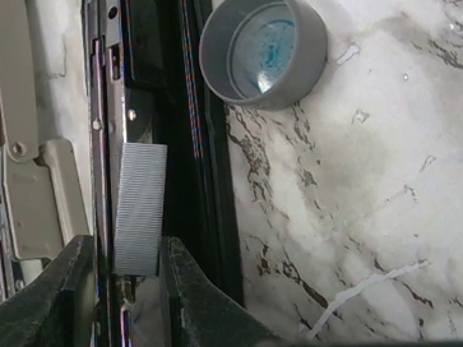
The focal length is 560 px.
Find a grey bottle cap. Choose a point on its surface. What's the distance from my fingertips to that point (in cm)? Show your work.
Where the fingertips would meet: pixel (130, 247), depth: about 14.9 cm
Grey bottle cap: pixel (264, 32), depth: about 16.1 cm
Forward = object depth - fingertip depth = 16.1 - 14.9 = 1.2 cm
Right of the fingertips: about 3.9 cm
Down from the fingertips: about -6.1 cm
Distance = sqrt(forward^2 + right^2 + down^2) = sqrt(1.2^2 + 3.9^2 + (-6.1)^2) = 7.3 cm
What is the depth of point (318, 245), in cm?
15.1
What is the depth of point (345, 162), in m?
0.146
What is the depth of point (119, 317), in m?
0.145
